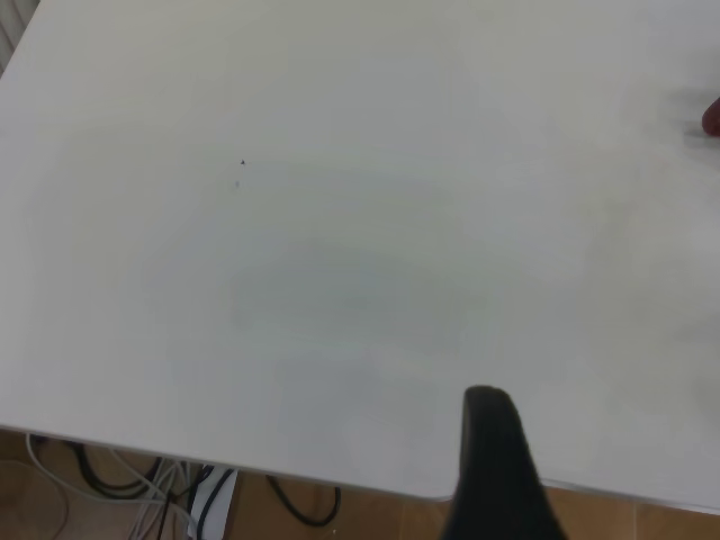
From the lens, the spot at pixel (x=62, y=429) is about forty-eight centimetres away.
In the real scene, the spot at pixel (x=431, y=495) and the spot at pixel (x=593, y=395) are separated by forty-four centimetres, point to point.
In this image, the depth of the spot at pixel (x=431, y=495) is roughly nine centimetres.
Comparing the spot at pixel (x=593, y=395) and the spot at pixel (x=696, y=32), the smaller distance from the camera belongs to the spot at pixel (x=593, y=395).
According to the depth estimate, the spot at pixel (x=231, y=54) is sixty-two centimetres from the camera.
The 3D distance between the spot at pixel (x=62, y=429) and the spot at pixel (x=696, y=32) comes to sixty-four centimetres.
